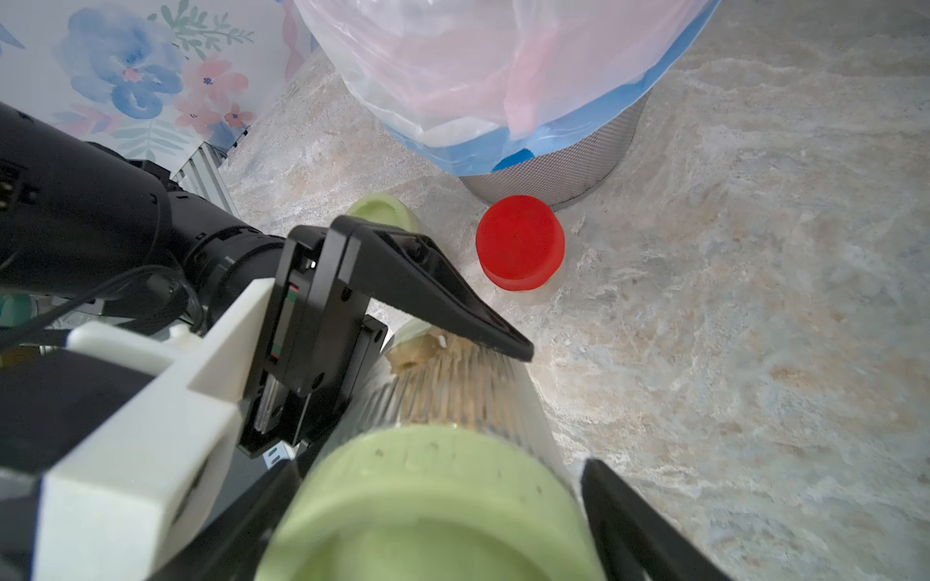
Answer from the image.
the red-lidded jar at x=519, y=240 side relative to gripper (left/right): Right
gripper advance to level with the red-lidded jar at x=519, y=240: 0.184 m
